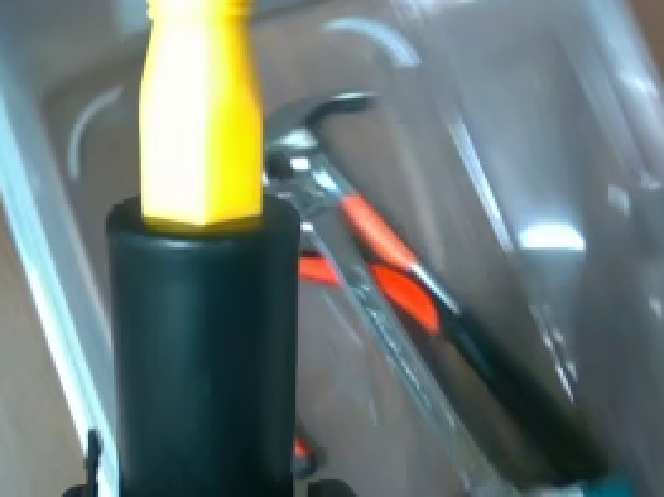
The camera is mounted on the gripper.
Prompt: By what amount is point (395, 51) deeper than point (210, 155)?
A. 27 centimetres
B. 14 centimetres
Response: A

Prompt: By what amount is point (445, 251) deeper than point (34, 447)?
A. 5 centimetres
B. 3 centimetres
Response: A

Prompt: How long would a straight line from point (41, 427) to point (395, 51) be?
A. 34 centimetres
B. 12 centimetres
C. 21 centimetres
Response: C

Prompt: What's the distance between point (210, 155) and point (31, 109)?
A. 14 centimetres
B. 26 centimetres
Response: B

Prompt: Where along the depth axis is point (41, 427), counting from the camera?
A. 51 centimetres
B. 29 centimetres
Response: B

